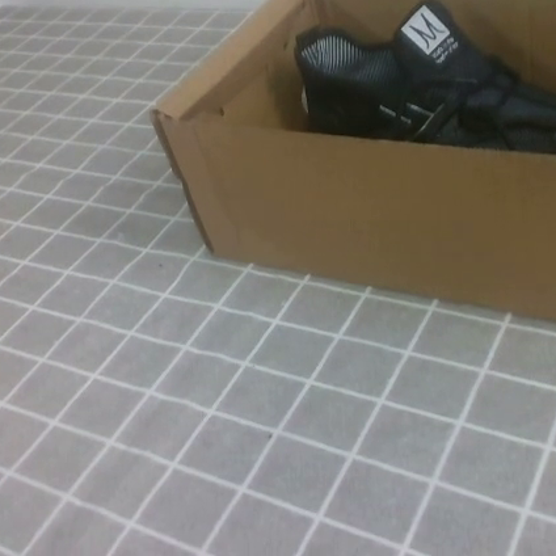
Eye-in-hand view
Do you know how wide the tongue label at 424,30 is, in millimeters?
roughly 28 millimeters
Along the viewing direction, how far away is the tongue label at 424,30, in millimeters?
It's 562 millimeters away.
